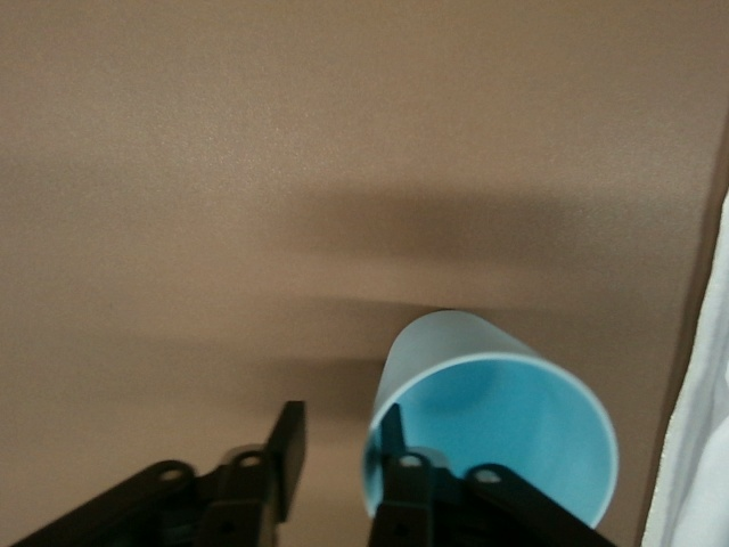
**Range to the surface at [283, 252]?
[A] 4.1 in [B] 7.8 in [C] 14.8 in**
B

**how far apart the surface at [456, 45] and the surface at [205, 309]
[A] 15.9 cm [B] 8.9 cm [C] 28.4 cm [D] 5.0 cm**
A

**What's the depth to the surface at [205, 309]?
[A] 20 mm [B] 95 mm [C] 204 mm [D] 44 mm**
C

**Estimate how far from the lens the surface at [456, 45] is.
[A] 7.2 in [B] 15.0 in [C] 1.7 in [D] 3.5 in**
A

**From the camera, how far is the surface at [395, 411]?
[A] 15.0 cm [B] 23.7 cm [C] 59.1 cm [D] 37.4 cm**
A

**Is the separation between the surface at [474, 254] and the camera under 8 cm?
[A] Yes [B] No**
B

